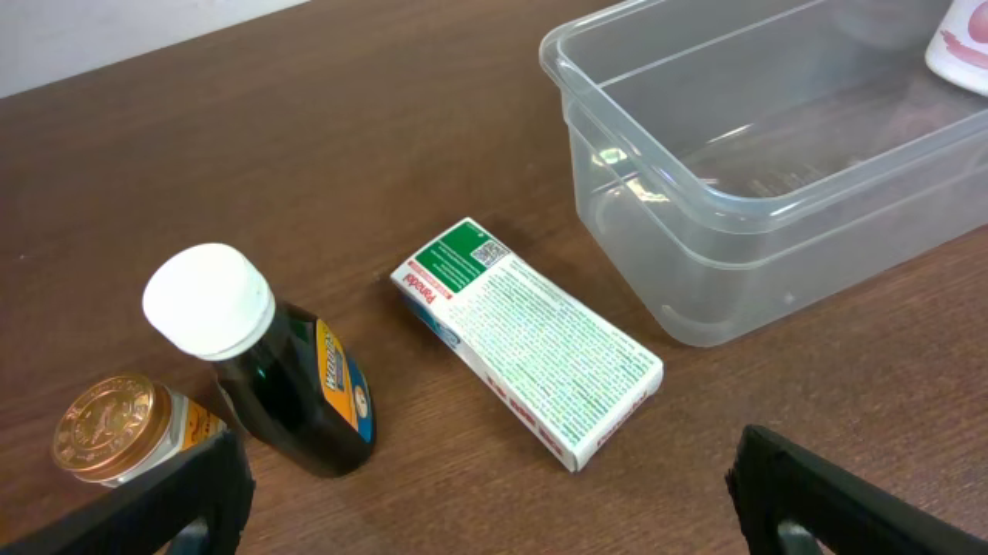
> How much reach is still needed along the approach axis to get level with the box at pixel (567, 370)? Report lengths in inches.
approximately 3.6 in
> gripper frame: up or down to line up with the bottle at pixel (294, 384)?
down
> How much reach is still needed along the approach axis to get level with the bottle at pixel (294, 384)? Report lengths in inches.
approximately 2.4 in
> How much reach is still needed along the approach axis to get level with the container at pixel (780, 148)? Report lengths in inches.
approximately 8.8 in
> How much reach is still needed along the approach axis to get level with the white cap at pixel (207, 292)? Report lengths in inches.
approximately 2.0 in
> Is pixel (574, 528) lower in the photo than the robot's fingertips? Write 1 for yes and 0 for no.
1
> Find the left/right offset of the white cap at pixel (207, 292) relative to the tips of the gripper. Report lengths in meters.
left: 0.079 m
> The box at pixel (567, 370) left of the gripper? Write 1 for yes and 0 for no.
0
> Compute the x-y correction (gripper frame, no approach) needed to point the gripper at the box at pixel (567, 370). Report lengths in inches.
right: 1.1 in; down: 1.9 in
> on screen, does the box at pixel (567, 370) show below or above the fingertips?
above
